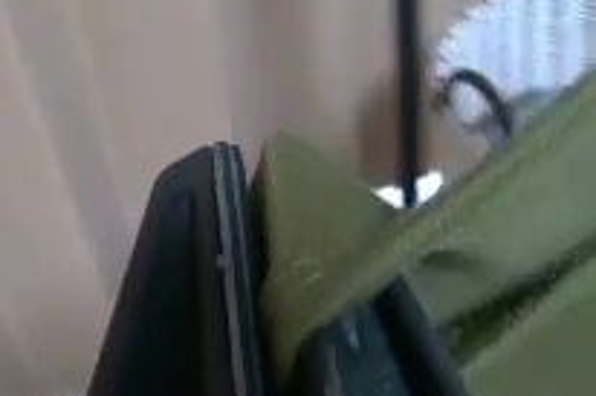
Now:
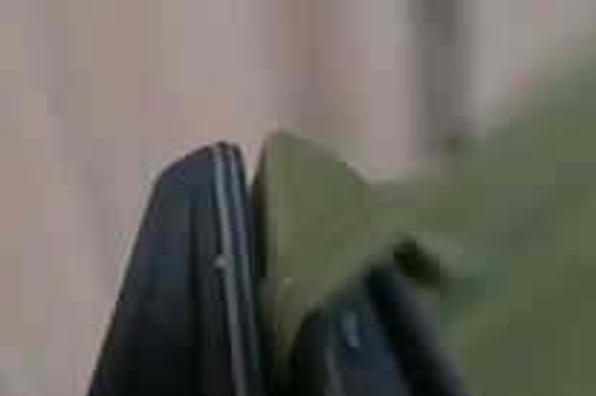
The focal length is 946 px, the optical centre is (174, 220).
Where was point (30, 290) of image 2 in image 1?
out of view
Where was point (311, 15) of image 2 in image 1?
out of view
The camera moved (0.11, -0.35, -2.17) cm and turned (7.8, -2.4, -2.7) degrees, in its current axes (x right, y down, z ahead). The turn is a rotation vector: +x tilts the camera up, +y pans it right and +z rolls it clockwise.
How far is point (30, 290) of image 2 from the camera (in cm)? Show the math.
In image 1: out of view, so can't triangulate
Depth: about 85.2 cm
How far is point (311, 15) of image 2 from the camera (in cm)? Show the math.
In image 1: out of view, so can't triangulate
Depth: about 90.0 cm
